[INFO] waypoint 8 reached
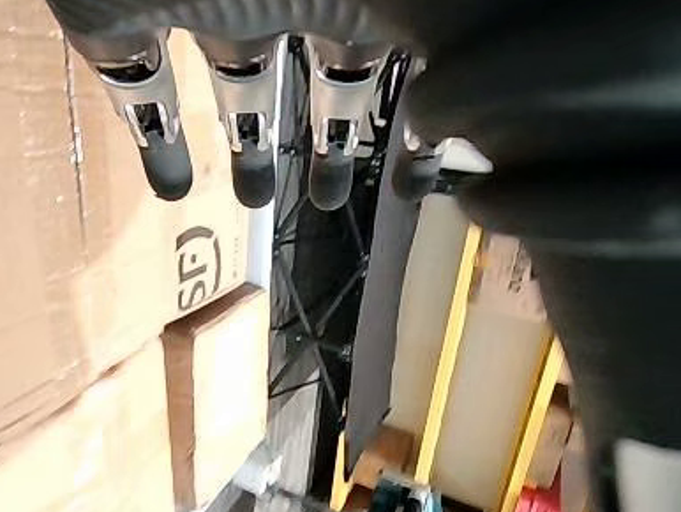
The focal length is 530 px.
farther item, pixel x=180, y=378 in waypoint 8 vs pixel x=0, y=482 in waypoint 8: pixel x=180, y=378 in waypoint 8
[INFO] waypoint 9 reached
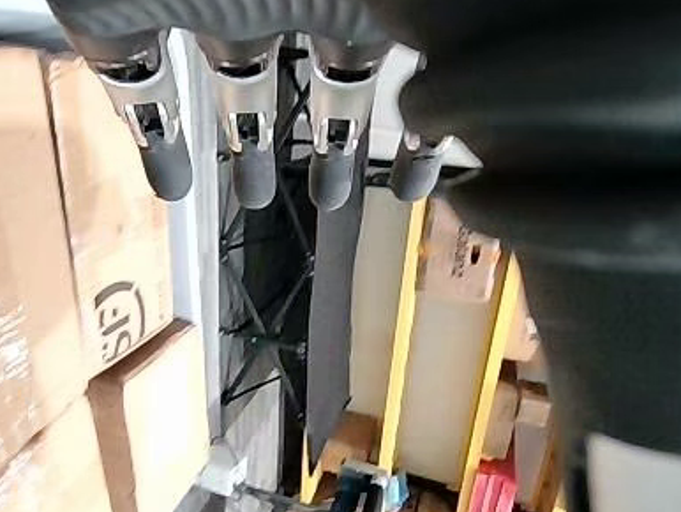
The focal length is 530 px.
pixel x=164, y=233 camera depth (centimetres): 55.2
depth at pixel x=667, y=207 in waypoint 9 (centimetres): 5.0
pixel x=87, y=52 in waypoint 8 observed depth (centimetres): 9.8
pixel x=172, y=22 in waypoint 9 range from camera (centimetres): 8.3
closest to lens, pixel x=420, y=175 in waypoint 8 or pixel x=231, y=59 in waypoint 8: pixel x=231, y=59 in waypoint 8
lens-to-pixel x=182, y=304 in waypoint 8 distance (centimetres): 44.5
